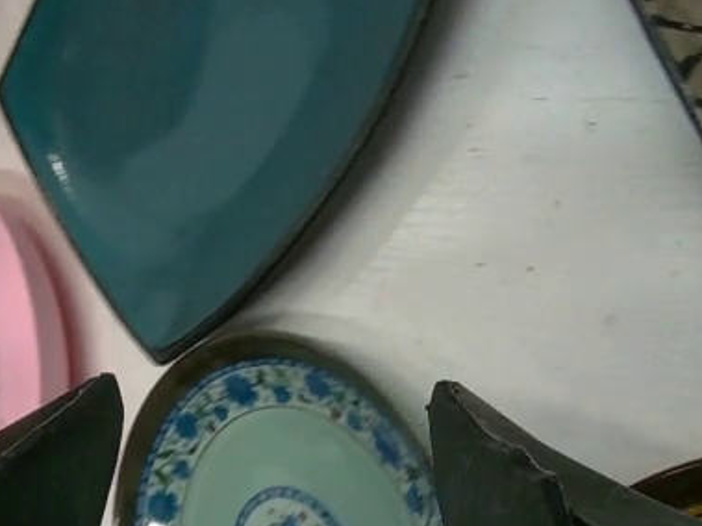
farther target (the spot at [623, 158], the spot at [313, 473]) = the spot at [313, 473]
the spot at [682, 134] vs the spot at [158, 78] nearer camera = the spot at [682, 134]
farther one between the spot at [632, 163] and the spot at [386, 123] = the spot at [386, 123]
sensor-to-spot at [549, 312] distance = 185 millimeters
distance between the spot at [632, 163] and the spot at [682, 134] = 12 millimeters
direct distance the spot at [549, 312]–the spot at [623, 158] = 40 millimeters
